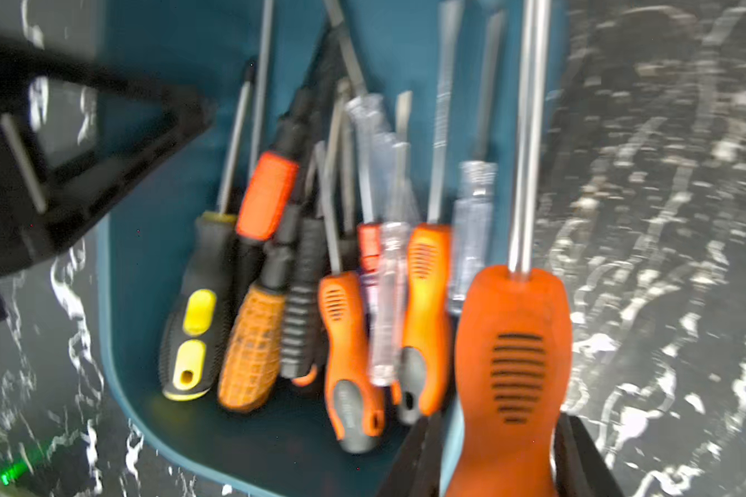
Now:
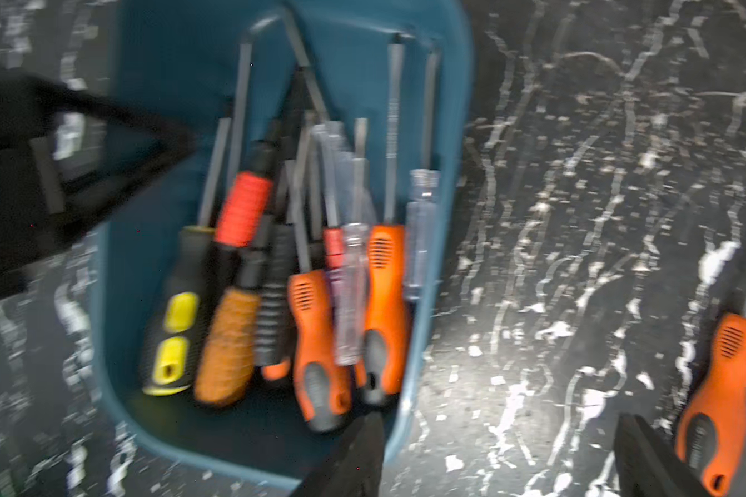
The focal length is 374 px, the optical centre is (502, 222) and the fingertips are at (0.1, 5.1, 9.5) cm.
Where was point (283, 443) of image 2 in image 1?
[312, 460]
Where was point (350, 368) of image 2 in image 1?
[386, 389]
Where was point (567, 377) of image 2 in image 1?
[605, 394]
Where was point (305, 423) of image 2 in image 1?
[336, 442]
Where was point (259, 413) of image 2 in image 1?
[285, 420]
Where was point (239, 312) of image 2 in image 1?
[262, 315]
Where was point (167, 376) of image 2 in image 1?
[186, 381]
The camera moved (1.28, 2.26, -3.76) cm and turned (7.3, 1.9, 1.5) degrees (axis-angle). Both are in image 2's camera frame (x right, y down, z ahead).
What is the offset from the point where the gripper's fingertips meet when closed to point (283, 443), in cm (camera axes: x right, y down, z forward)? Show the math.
Same point in image 1: (312, 460)
Lens distortion: small
Corrected for the turn = (312, 460) rotated by (-7.3, -1.9, -1.5) degrees = (284, 545)
Disparity in y = 545 - 443 = 102 px
Pixels from centre = 545 - 222 = 323 px
Depth = (focal length * move down - pixels from centre * move ahead) / disparity = (374 * 2.26 - 323 * (-3.76)) / 102 = (845.24 - (-1214.48)) / 102 = 2059.72 / 102 = 20.2 cm
Right of the camera ~ -11.8 cm
Down from the camera ~ 11.2 cm
Offset = (right, down, depth) - fingertips = (-11.8, 11.2, 20.2) - (0.1, 5.1, 9.5) = (-11.9, 6.1, 10.7) cm
Would closing now pinch that exact spot? no
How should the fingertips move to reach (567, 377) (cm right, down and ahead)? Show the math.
Same point in image 1: (605, 394)
Lens distortion: small
Corrected for the turn = (605, 394) rotated by (-7.3, -1.9, -1.5) degrees = (604, 451)
Disparity in y = 451 - 377 = 74 px
Pixels from centre = 451 - 222 = 229 px
Depth = (focal length * move down - pixels from centre * move ahead) / disparity = (374 * 2.26 - 229 * (-3.76)) / 74 = (845.24 - (-861.04)) / 74 = 1706.28 / 74 = 23.1 cm
Right of the camera ~ 4.1 cm
Down from the camera ~ 9.0 cm
Offset = (right, down, depth) - fingertips = (4.1, 9.0, 23.1) - (0.1, 5.1, 9.5) = (4.0, 3.9, 13.6) cm
Would closing now pinch that exact spot? no
